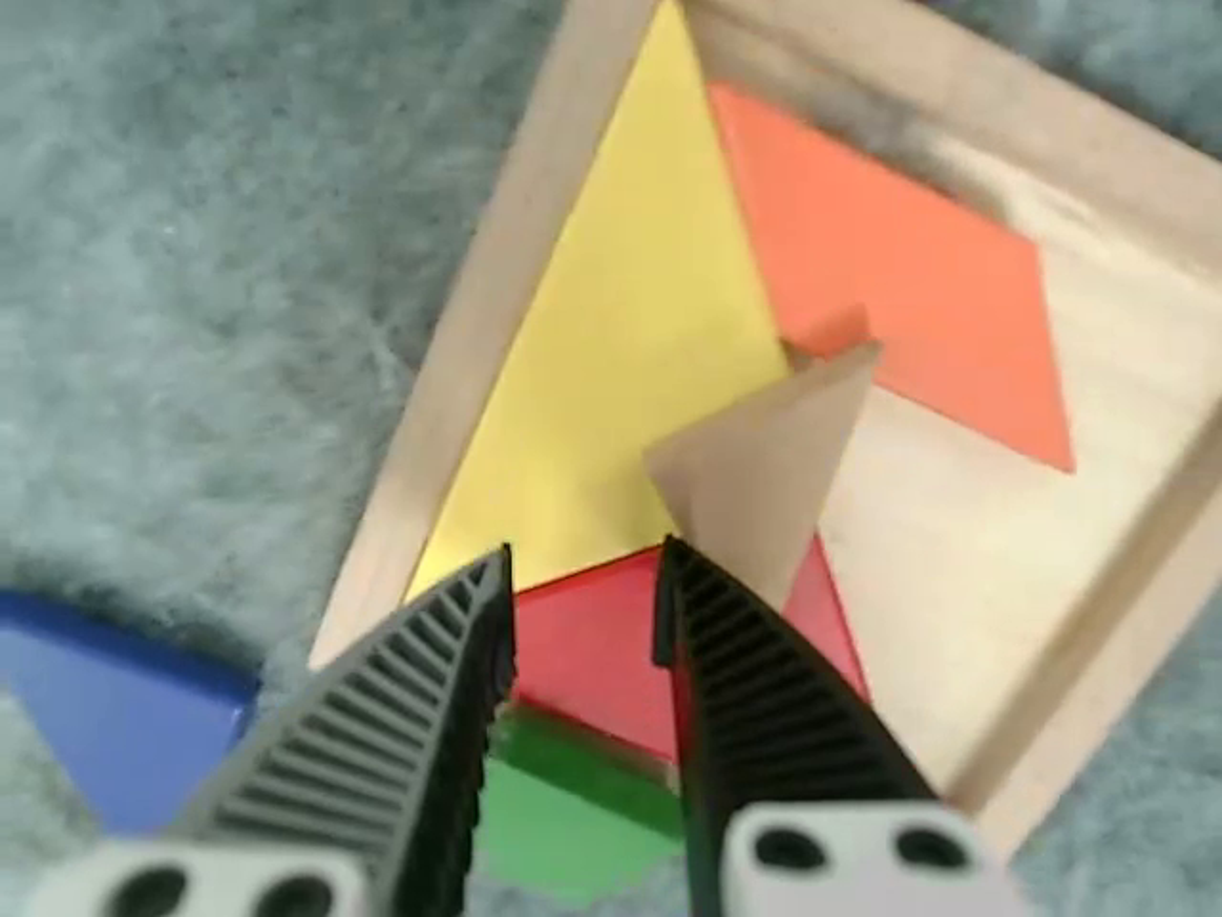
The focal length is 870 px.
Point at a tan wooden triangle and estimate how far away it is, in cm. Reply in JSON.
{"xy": [766, 478], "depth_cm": 10.8}
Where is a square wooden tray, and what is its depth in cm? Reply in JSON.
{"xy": [505, 251], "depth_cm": 10.7}
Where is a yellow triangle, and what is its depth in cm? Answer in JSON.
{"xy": [611, 363], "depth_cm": 10.9}
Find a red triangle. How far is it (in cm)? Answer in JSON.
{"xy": [594, 650], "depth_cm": 12.1}
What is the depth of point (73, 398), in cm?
12.0
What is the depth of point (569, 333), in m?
0.11
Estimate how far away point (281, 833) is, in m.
0.08
